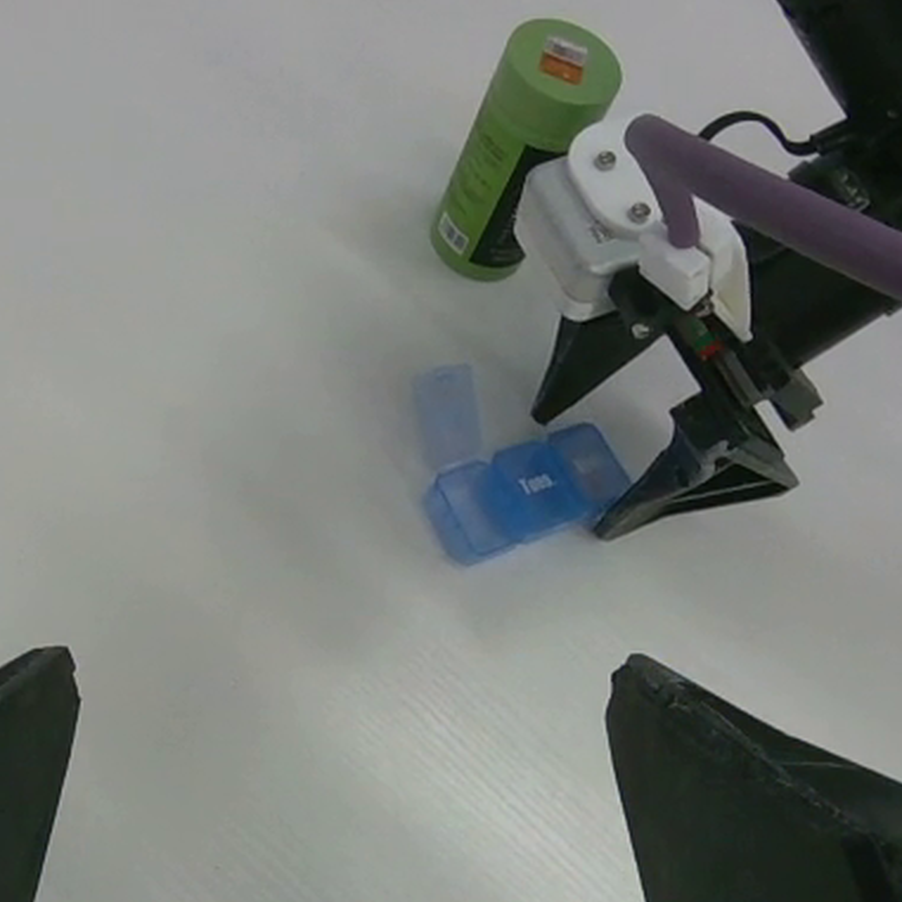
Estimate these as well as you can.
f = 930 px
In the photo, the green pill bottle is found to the right of the gripper.
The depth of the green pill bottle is 36.5 cm.
